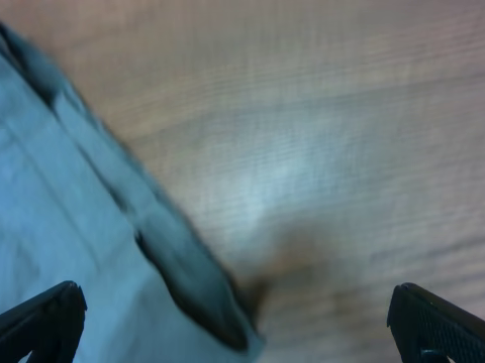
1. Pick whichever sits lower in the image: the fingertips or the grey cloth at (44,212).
the fingertips
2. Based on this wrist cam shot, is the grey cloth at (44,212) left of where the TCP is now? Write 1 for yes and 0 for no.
1
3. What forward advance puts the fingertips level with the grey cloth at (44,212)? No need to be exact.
4 inches
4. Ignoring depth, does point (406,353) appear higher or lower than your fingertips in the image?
lower
